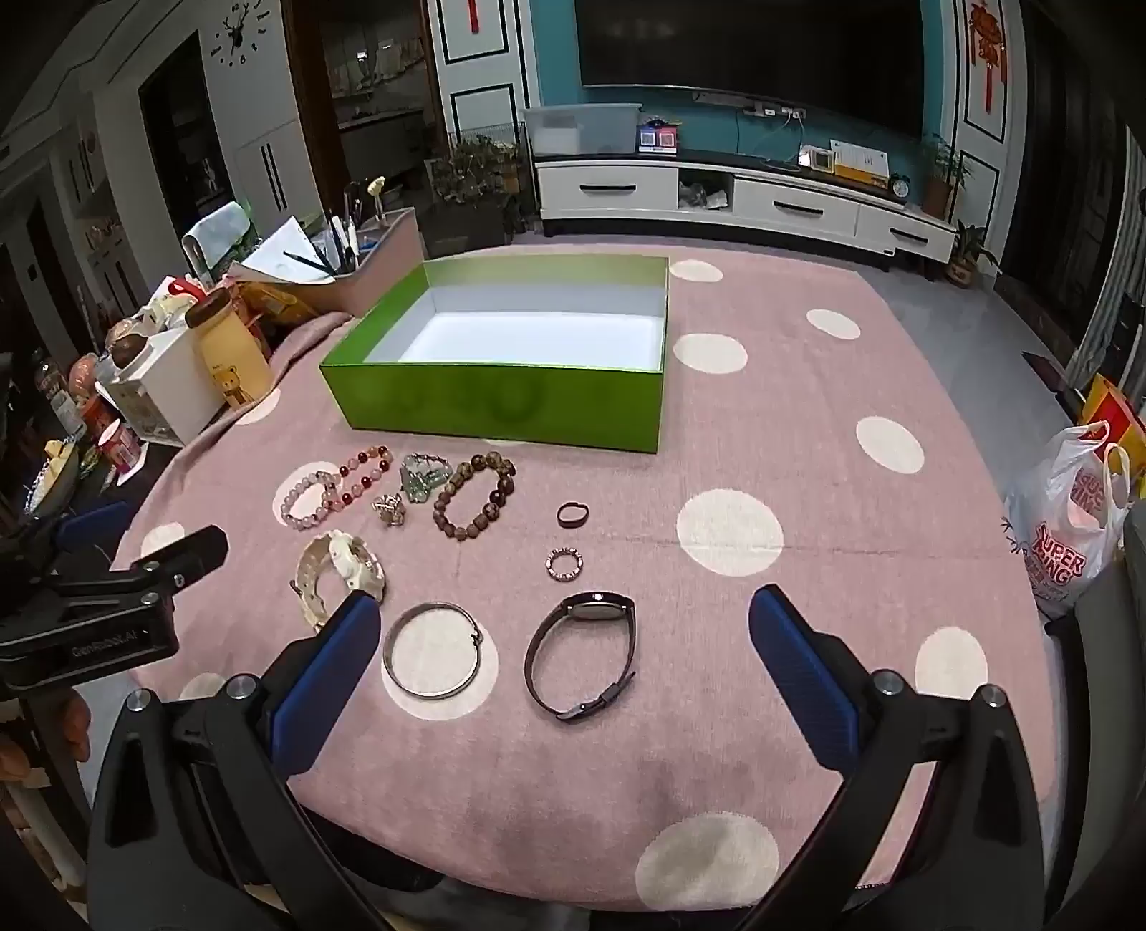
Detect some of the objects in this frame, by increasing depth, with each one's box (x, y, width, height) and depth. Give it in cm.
- black fitness tracker: [524, 592, 112, 131]; 22.2 cm
- pink bead bracelet: [280, 445, 113, 85]; 31.1 cm
- brown bead bracelet: [433, 452, 83, 90]; 31.6 cm
- yellow bottle: [186, 288, 88, 119]; 38.5 cm
- green box: [321, 254, 347, 199]; 42.4 cm
- clear plastic storage bin: [525, 103, 115, 52]; 143.3 cm

